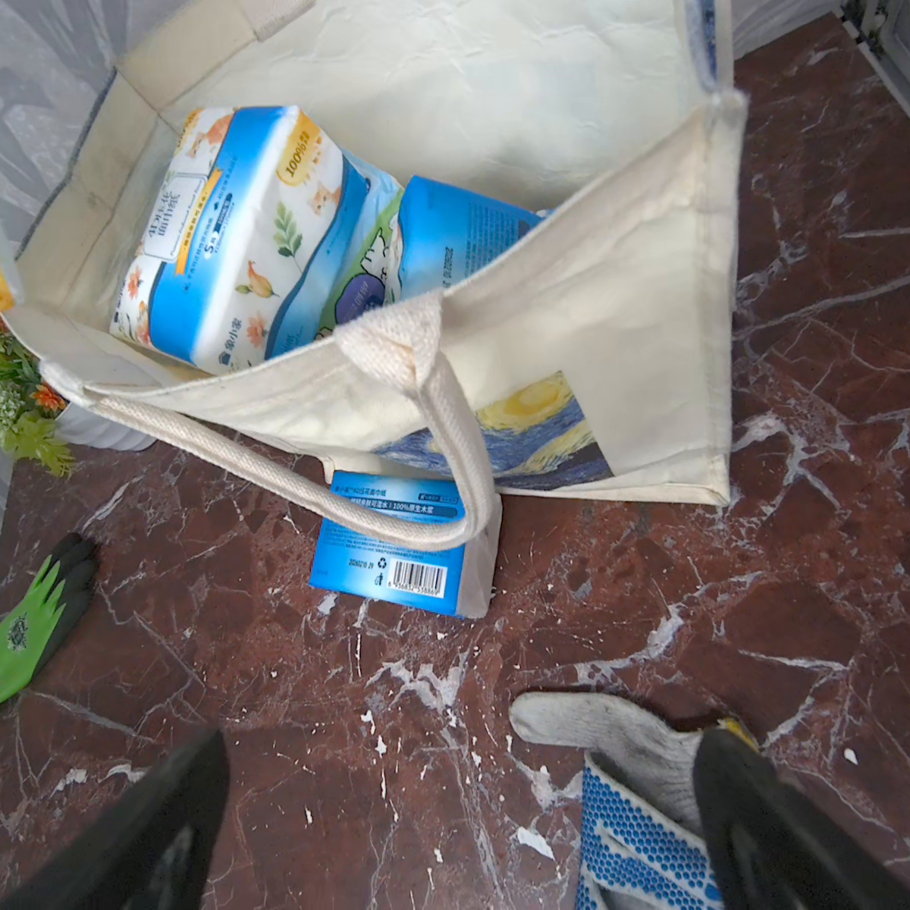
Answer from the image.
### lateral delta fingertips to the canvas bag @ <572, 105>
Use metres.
right by 0.064

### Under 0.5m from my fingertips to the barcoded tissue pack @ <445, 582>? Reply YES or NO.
YES.

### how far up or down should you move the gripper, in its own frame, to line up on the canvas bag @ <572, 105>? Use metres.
up by 0.126

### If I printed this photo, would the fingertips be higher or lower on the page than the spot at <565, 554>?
Lower.

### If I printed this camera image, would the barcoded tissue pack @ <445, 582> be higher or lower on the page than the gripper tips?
Higher.

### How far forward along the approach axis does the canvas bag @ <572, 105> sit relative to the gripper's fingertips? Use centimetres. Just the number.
28.9

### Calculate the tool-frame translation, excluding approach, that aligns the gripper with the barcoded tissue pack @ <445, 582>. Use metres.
left by 0.010, down by 0.144

